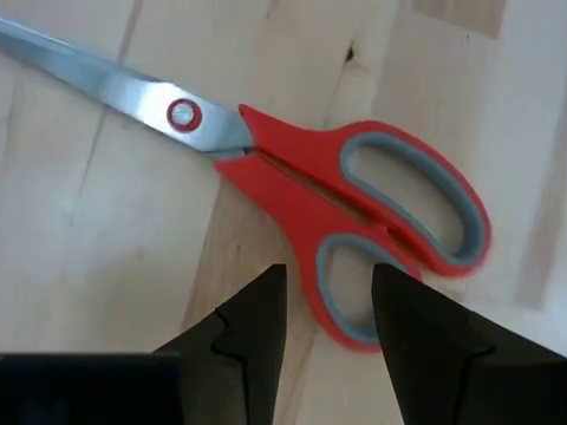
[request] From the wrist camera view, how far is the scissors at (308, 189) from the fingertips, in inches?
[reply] 1.4
